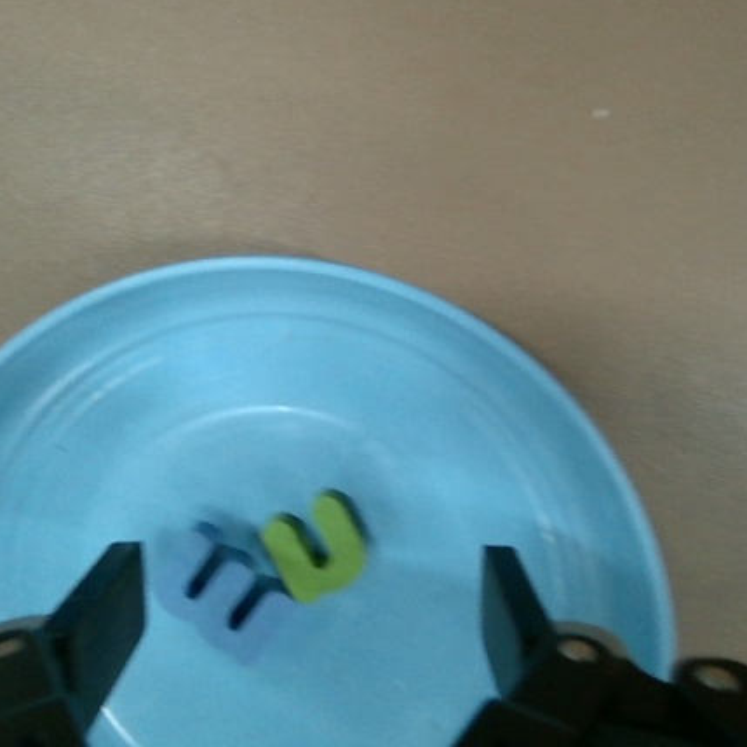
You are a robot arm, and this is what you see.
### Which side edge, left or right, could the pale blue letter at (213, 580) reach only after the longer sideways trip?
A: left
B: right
B: right

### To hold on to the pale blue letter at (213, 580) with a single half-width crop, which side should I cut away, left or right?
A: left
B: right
B: right

